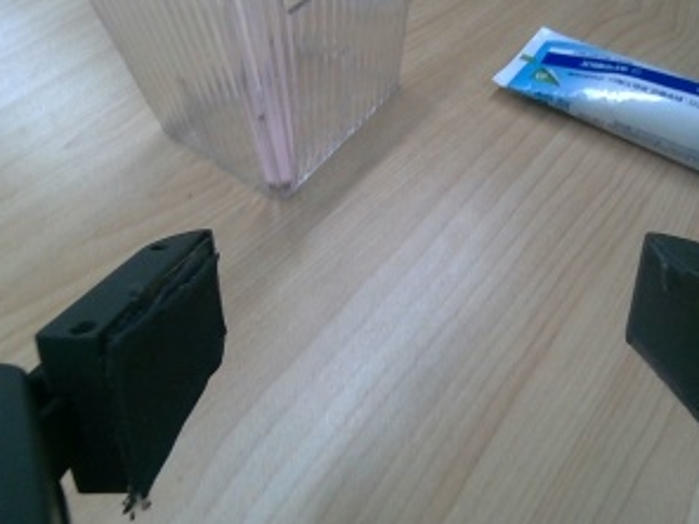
- the spot at pixel column 428, row 291 distance from viewpoint: 21 cm.
- depth reading for the ribbed cup wall seen at column 272, row 79: 18 cm.
- the spot at pixel column 211, row 43 camera range: 17 cm.
- estimated depth of the spot at pixel column 482, row 421: 18 cm.
- the spot at pixel column 523, row 199 depth (from camera): 23 cm.
- Distance (the spot at pixel column 523, row 199, the ribbed cup wall seen at column 272, row 79): 12 cm.
